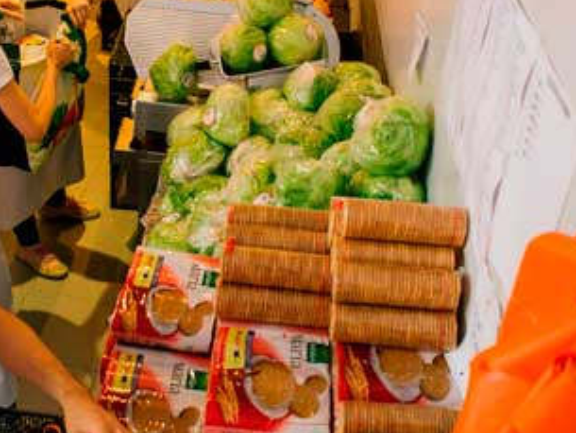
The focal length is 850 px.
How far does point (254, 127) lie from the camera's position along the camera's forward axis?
2.99 m

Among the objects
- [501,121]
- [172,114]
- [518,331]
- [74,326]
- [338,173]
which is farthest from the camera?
[74,326]

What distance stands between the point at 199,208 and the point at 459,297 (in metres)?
0.95

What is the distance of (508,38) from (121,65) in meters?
2.19

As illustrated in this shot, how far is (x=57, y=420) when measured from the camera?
2.03 meters

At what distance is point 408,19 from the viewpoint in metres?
3.00

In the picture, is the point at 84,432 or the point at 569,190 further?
the point at 84,432

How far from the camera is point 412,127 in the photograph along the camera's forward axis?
2412 mm

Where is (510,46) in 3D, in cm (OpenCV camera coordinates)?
(44, -34, 177)

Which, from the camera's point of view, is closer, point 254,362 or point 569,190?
point 569,190

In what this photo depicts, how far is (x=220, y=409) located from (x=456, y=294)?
1.91 ft

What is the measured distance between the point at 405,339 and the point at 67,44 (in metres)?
1.92

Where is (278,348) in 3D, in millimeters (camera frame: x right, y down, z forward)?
(-25, 312, 2036)

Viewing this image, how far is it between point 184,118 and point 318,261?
45.8 inches

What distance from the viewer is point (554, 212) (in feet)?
4.79

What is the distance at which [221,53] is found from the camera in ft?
10.3

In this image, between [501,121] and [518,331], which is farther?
[501,121]

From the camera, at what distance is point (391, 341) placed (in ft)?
6.42

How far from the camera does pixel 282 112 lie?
2900mm

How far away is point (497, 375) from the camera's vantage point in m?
1.20

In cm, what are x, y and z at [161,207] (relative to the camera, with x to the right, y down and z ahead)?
(-43, -3, 287)

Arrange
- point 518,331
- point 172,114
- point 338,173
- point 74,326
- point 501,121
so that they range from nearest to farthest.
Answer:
point 518,331 < point 501,121 < point 338,173 < point 172,114 < point 74,326

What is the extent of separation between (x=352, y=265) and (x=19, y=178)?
2167mm
